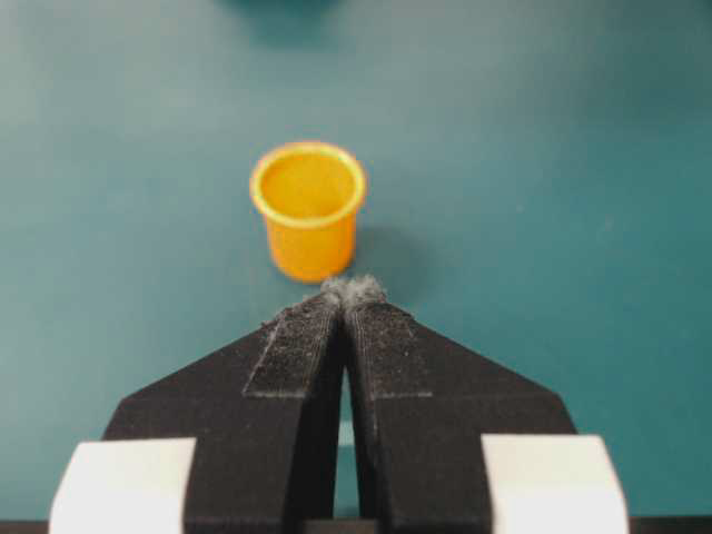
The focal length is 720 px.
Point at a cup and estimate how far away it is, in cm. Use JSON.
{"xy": [309, 205], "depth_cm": 42.9}
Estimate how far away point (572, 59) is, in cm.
52.9
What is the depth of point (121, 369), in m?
0.376
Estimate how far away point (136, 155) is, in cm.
46.4
